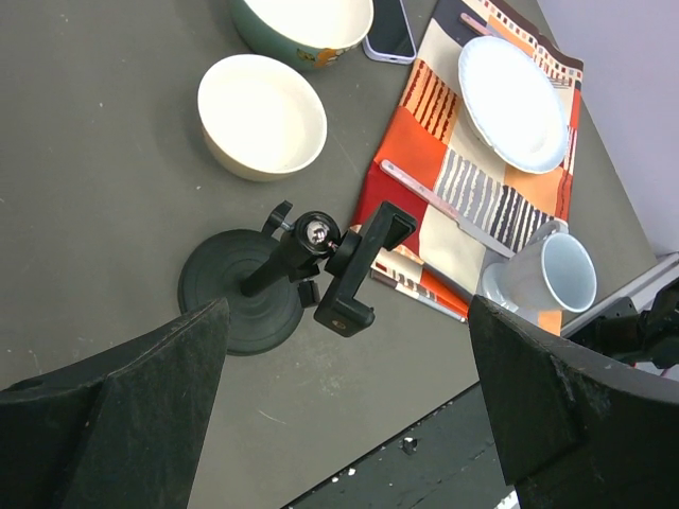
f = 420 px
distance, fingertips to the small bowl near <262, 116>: 31cm
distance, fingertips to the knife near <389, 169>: 35cm
